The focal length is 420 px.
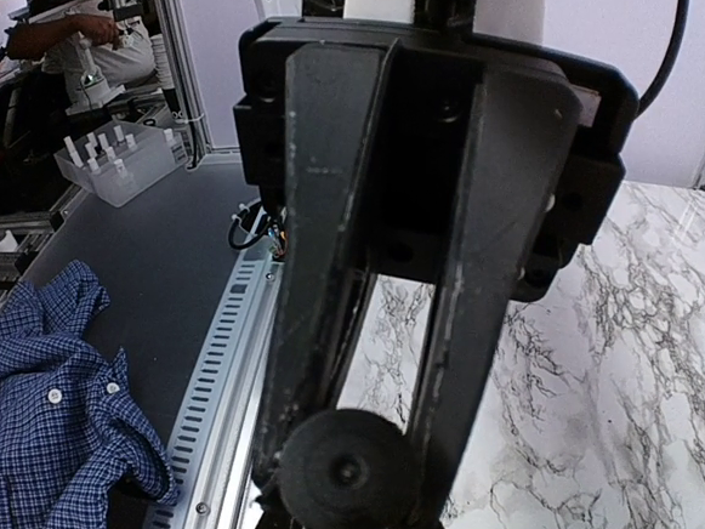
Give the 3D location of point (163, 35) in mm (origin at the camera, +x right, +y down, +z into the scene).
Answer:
(-315, -385, 583)

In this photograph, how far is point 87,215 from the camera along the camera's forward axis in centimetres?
62.5

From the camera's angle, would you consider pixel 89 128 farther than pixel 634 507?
Yes

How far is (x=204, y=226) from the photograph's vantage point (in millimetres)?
574

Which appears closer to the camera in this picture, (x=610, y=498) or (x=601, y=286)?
(x=610, y=498)

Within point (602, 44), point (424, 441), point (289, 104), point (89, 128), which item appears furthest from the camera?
point (89, 128)

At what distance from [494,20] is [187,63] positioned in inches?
27.24

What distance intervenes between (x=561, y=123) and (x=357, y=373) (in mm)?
349

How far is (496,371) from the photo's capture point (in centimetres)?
38.1

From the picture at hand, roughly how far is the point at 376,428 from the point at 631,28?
77.6 centimetres

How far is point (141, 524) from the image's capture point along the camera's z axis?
27.8cm

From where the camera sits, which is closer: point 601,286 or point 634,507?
point 634,507

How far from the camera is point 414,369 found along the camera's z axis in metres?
0.390

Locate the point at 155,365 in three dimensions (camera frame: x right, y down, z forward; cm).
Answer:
(-20.8, 10.7, 40.2)

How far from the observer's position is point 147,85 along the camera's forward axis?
1.105m

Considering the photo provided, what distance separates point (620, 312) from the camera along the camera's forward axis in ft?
1.381

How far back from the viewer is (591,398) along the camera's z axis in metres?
0.347

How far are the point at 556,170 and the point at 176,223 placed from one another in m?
0.601

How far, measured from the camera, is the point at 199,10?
572 mm

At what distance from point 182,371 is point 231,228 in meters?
0.226

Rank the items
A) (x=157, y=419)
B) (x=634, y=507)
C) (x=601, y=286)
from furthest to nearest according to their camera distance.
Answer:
(x=601, y=286) > (x=157, y=419) > (x=634, y=507)

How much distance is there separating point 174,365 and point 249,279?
0.139 metres

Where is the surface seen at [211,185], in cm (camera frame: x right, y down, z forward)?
(-23.2, -13.2, 66.0)
